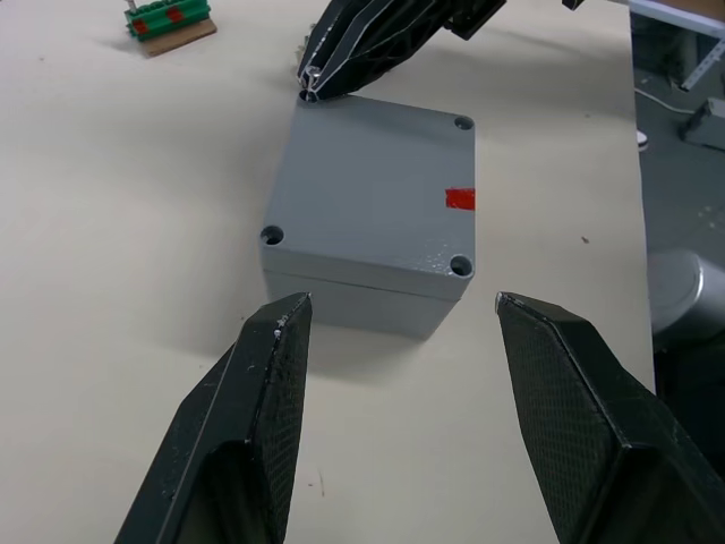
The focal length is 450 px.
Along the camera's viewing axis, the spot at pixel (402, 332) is 7.3 inches out.
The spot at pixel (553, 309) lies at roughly 3.3 inches from the camera.
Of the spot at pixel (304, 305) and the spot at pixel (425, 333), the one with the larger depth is the spot at pixel (425, 333).
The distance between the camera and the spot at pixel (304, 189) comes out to 6.1 inches.
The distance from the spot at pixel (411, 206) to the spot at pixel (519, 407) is 3.4 inches.
